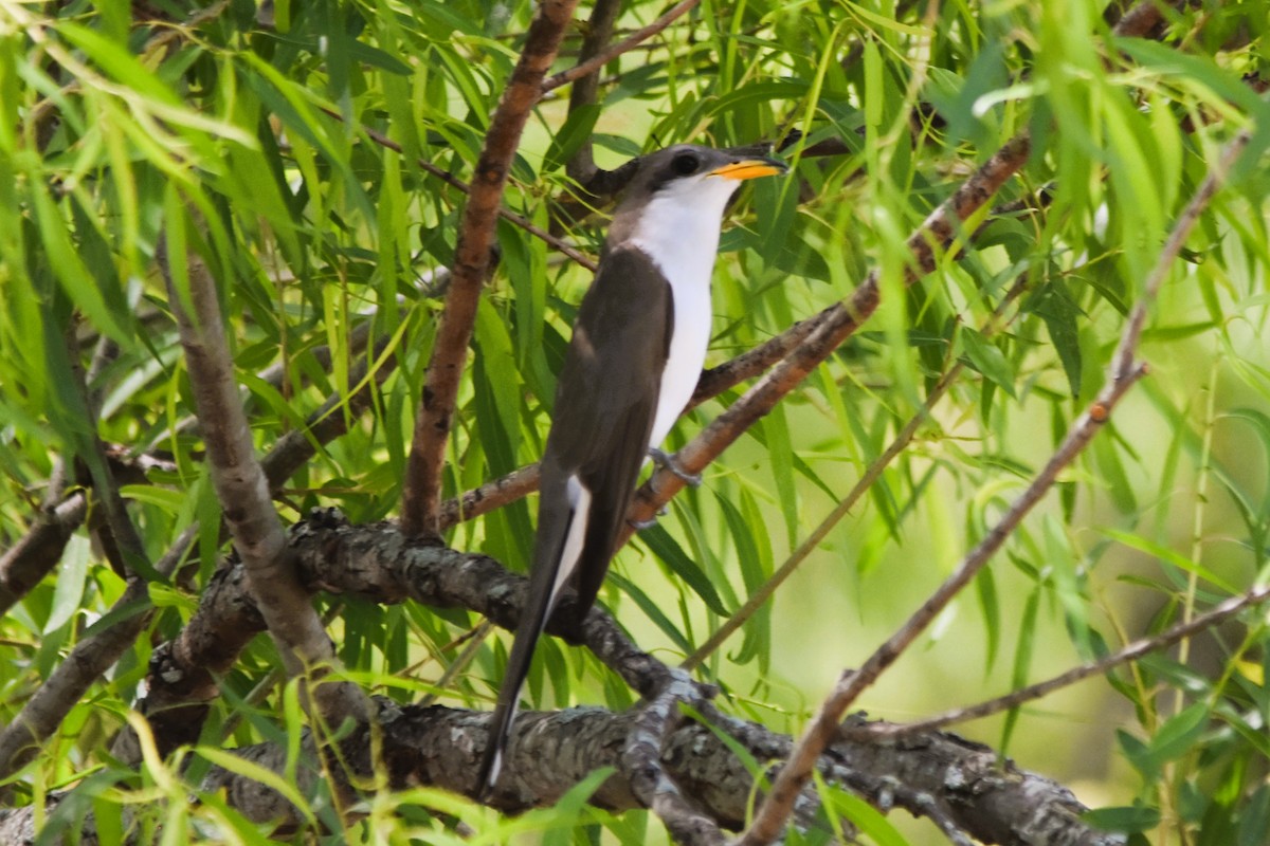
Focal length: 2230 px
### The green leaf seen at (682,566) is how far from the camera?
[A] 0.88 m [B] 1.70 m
A

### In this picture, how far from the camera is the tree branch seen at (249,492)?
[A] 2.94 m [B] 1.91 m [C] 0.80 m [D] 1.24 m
C

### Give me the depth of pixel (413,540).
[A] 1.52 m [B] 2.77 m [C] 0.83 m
C

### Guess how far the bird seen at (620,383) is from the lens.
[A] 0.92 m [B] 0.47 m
A

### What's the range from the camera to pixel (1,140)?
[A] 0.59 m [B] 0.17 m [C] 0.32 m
A

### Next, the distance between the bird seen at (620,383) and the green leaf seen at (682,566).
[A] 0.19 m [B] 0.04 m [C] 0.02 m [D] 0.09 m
D

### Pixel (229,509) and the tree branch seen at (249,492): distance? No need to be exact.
0.01 m

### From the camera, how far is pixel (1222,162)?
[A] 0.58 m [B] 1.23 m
A

